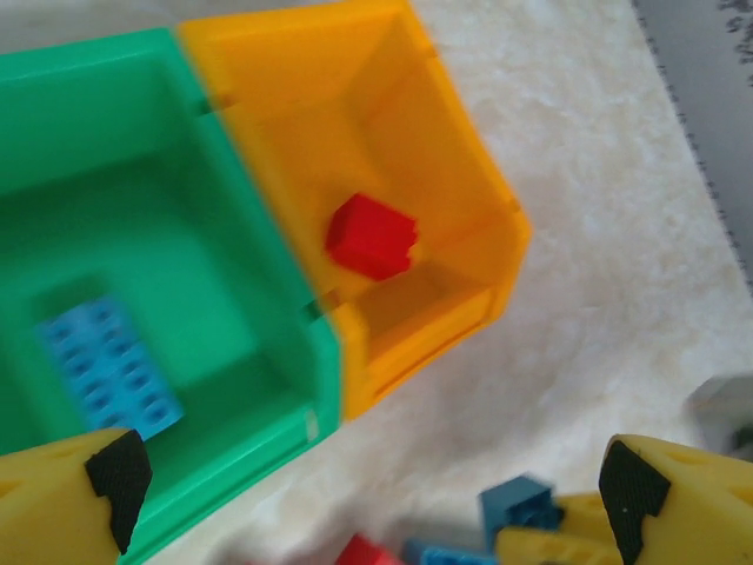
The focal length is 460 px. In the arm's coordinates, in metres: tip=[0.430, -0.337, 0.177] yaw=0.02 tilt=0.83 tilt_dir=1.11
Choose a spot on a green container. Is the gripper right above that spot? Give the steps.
Green container: pixel (225, 141)
Spot straight below the gripper: (245, 430)
Error right in the picture ≈ -0.025 m
Error up in the picture ≈ 0.108 m
Picture right, in the arm's axes = (cos(yaw), sin(yaw)) = (cos(0.02), sin(0.02)) = (1.000, 0.020)
Picture up, in the arm's axes = (-sin(yaw), cos(yaw)) = (-0.020, 1.000)
Move = error right × picture right + error up × picture up = -0.025 × (1.000, 0.020) + 0.108 × (-0.020, 1.000) = (-0.027, 0.107) m
Target = tip + move = (0.430, -0.337) + (-0.027, 0.107) = (0.403, -0.230) m
Length of the move = √((-0.027)² + 0.107²) = 0.110 m
Lined up (within 0.02 m)? 0.110 ≥ 0.02, so no
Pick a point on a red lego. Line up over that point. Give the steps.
Red lego: pixel (371, 236)
Spot straight below the gripper: (245, 430)
Error right in the picture ≈ 0.060 m
Error up in the picture ≈ 0.099 m
Picture right, in the arm's axes = (cos(yaw), sin(yaw)) = (cos(0.02), sin(0.02)) = (1.000, 0.020)
Picture up, in the arm's axes = (-sin(yaw), cos(yaw)) = (-0.020, 1.000)
Move = error right × picture right + error up × picture up = 0.060 × (1.000, 0.020) + 0.099 × (-0.020, 1.000) = (0.058, 0.100) m
Target = tip + move = (0.430, -0.337) + (0.058, 0.100) = (0.488, -0.237) m
Length of the move = √(0.058² + 0.100²) = 0.116 m
Lined up before moving (within 0.02 m)? 0.116 ≥ 0.02, so no
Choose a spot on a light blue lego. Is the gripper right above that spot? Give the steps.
Light blue lego: pixel (112, 371)
Spot straight below the gripper: (245, 430)
Error right in the picture ≈ -0.054 m
Error up in the picture ≈ 0.023 m
Picture right, in the arm's axes = (cos(yaw), sin(yaw)) = (cos(0.02), sin(0.02)) = (1.000, 0.020)
Picture up, in the arm's axes = (-sin(yaw), cos(yaw)) = (-0.020, 1.000)
Move = error right × picture right + error up × picture up = -0.054 × (1.000, 0.020) + 0.023 × (-0.020, 1.000) = (-0.054, 0.022) m
Target = tip + move = (0.430, -0.337) + (-0.054, 0.022) = (0.376, -0.315) m
Length of the move = √((-0.054)² + 0.022²) = 0.058 m
Lined up (within 0.02 m)? 0.058 ≥ 0.02, so no
